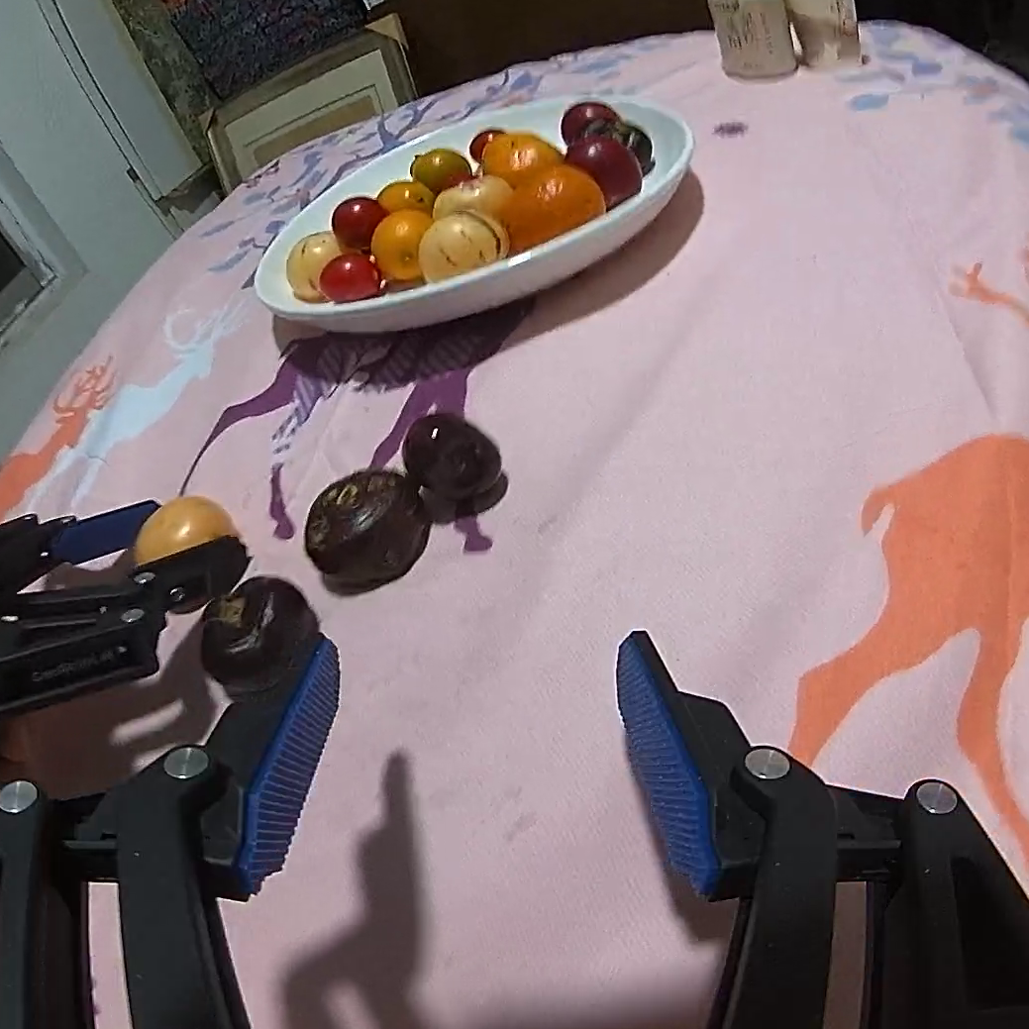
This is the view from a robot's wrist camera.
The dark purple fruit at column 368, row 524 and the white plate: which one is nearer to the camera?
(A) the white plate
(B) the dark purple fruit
(B)
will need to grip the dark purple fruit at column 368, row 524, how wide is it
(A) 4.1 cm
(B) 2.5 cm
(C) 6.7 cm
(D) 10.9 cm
(A)
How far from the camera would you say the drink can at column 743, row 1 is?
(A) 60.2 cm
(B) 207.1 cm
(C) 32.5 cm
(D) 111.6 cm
(C)
